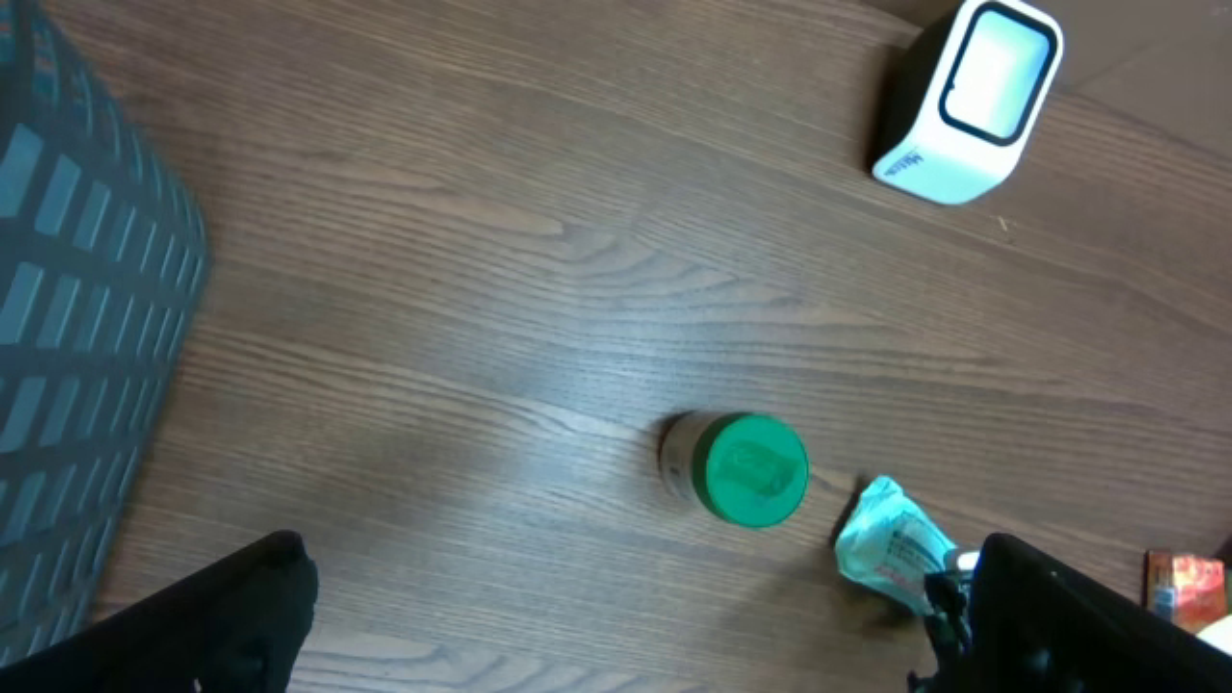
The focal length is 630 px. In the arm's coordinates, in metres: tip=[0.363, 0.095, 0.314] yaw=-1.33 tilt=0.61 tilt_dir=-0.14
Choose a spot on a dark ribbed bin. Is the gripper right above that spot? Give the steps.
Dark ribbed bin: pixel (104, 262)
Spot straight below the gripper: (489, 448)
Gap right in the picture ≈ -0.164 m
Gap up in the picture ≈ 0.082 m
Picture right, in the arm's axes = (cos(yaw), sin(yaw)) = (cos(-1.33), sin(-1.33)) = (0.238, -0.971)
Picture up, in the arm's axes = (-sin(yaw), cos(yaw)) = (0.971, 0.238)
Move = gap right × picture right + gap up × picture up = -0.164 × (0.238, -0.971) + 0.082 × (0.971, 0.238) = (0.041, 0.179) m
Target = tip + move = (0.363, 0.095) + (0.041, 0.179) = (0.404, 0.274) m
Distance to move = √(0.041² + 0.179²) = 0.184 m
Lined up (within 0.02 m)? 0.184 ≥ 0.02, so no
